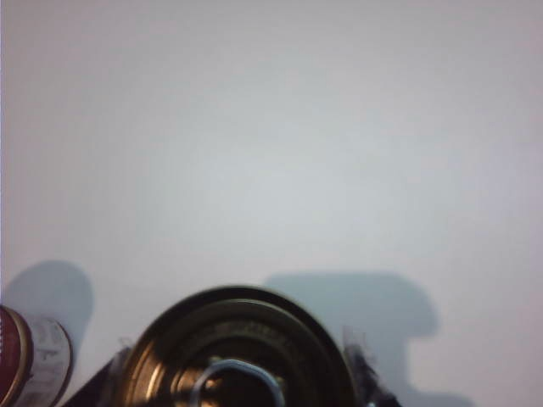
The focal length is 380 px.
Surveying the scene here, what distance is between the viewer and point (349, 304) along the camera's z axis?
0.191m

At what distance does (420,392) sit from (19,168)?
0.266m

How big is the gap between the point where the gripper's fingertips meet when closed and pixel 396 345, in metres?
0.112

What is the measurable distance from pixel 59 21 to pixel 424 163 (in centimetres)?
29.3

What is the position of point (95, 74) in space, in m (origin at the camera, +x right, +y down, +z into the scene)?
(-0.129, -0.091, 0.276)

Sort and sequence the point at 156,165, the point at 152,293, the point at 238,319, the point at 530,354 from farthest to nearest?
the point at 156,165 > the point at 152,293 > the point at 530,354 > the point at 238,319

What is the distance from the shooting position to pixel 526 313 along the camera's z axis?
18.0 centimetres

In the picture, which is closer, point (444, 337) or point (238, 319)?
point (238, 319)

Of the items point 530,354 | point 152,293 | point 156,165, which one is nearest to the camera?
point 530,354

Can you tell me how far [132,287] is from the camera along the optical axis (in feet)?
0.687

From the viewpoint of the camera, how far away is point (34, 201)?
0.240m

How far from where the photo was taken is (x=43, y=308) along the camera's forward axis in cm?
21.1

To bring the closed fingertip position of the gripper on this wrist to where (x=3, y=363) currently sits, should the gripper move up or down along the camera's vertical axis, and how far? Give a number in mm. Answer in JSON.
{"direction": "down", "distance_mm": 24}

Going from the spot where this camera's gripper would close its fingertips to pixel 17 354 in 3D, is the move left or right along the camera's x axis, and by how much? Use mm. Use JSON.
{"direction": "left", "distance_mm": 94}

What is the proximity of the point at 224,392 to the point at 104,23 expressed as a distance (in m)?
0.299

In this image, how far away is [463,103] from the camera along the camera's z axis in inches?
8.96

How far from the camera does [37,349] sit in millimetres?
165

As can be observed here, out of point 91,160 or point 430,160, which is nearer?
point 430,160

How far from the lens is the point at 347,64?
250 millimetres

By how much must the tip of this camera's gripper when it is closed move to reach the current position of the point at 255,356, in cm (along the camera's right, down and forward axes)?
(0.4, -0.1, -0.6)

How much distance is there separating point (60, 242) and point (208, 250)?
0.293 ft

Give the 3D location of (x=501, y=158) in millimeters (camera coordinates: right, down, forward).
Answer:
(122, -24, 211)

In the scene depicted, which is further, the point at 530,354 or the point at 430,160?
the point at 430,160

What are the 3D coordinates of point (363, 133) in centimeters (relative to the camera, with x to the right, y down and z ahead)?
(5.2, -4.1, 22.8)

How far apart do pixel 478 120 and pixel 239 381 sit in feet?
0.662

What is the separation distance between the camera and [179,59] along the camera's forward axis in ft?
0.888

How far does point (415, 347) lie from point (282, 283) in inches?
2.71
